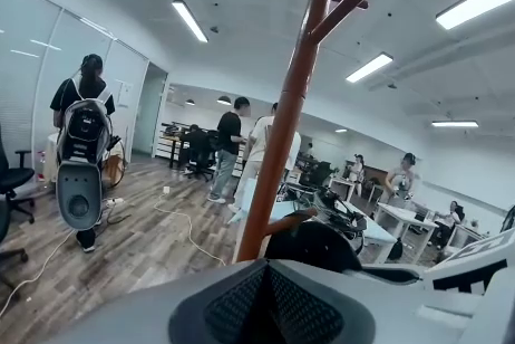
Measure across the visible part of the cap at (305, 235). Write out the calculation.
True span ≈ 11.5 cm
Endpoints: (267, 228), (350, 244)
Apparent span = √((350 - 267)² + (244 - 228)²) = 85 px
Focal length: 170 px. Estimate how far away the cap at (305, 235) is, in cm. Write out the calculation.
Depth = focal length × true span / apparent span = 170 × 11.5 / 85 = 23.0 cm
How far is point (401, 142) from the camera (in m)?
4.23
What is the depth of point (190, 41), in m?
3.39
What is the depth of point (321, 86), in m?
3.90
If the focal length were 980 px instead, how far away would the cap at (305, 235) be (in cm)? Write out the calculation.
Depth = focal length × true span / apparent span = 980 × 11.5 / 85 = 132.6 cm
